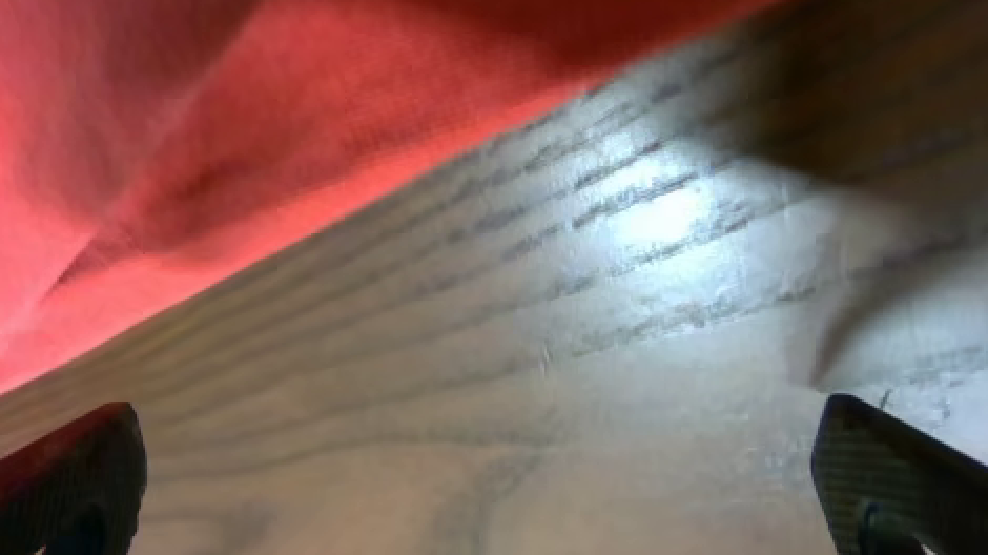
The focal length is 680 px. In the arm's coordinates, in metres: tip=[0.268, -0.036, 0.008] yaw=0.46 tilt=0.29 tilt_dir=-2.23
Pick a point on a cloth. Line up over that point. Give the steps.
Cloth: pixel (169, 30)
Where the gripper would land: (509, 342)
Error right in the image: about -0.047 m
Error up in the image: about 0.051 m
Image right, in the arm's axes = (cos(yaw), sin(yaw)) = (cos(0.46), sin(0.46)) = (0.896, 0.444)
Image up, in the arm's axes = (-sin(yaw), cos(yaw)) = (-0.444, 0.896)
Move = error right * image right + error up * image up = -0.047 * (0.896, 0.444) + 0.051 * (-0.444, 0.896) = (-0.065, 0.025) m
Goal = tip + move = (0.268, -0.036) + (-0.065, 0.025) = (0.203, -0.011) m
Length of the move = sqrt((-0.065)^2 + 0.025^2) = 0.070 m
Lined up before the move (within 0.02 m)? 0.070 >= 0.02, so no
